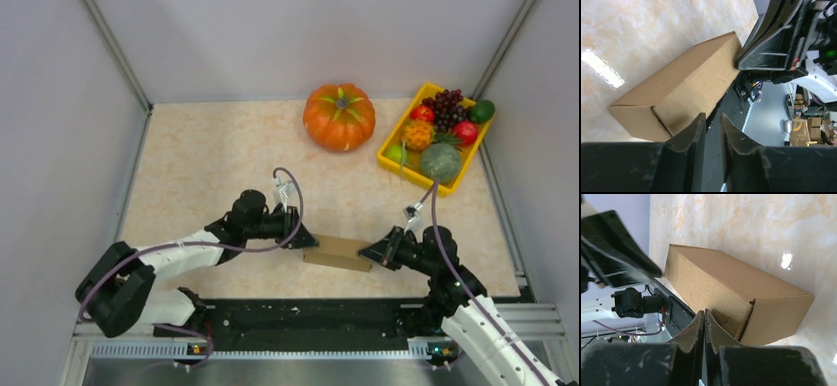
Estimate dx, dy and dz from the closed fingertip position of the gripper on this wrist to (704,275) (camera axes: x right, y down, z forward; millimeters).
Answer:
(-1, -35, 5)

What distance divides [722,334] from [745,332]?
0.036m

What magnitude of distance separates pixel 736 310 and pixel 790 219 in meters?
0.130

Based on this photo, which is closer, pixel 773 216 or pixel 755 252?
pixel 773 216

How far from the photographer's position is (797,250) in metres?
0.167

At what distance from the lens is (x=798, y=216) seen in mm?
164

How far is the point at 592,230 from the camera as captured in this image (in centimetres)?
20.5

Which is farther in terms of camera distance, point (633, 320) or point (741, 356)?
point (633, 320)

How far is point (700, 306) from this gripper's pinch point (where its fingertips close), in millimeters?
15

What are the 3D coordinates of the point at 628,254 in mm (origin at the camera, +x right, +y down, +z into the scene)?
(-116, -54, 225)

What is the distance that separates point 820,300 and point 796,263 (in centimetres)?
4.5

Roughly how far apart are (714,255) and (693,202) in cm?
19.5

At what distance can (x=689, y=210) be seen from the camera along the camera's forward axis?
37.2 cm

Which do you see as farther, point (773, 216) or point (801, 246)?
point (773, 216)

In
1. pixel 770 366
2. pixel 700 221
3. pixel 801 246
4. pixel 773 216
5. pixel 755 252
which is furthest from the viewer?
pixel 700 221

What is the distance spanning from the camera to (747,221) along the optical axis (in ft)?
0.731

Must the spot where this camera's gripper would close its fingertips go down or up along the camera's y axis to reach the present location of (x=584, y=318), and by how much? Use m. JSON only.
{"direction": "down", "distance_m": 0.057}

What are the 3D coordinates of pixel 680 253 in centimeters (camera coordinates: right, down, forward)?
(-3.8, -5.0, 20.3)

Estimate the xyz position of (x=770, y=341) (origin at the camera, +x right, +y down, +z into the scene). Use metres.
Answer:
(0.059, 0.049, 0.150)

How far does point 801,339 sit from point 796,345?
1.1 centimetres

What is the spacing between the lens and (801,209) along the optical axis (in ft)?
0.528

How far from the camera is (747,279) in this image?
0.152 meters

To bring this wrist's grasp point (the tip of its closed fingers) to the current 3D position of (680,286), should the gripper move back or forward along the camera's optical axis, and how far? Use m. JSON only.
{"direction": "forward", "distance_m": 0.055}

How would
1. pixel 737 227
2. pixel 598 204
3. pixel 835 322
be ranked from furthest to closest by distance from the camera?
pixel 598 204 > pixel 737 227 > pixel 835 322

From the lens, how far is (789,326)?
15.5 centimetres

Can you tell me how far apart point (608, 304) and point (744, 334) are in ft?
1.527

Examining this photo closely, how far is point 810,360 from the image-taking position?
32mm
